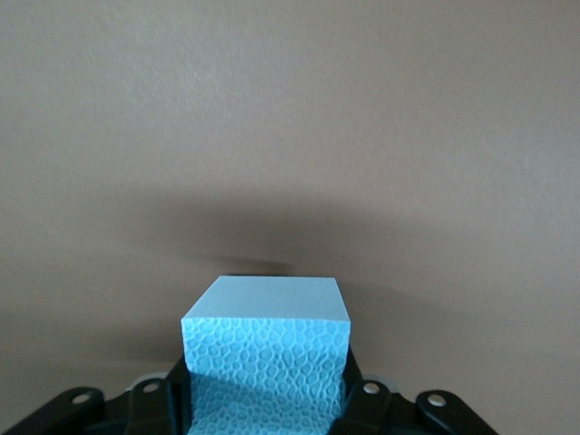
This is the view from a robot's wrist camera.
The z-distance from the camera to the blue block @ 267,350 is 127 millimetres.
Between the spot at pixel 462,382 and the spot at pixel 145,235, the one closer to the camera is the spot at pixel 145,235.
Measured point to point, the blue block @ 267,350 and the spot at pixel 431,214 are 139 millimetres apart.
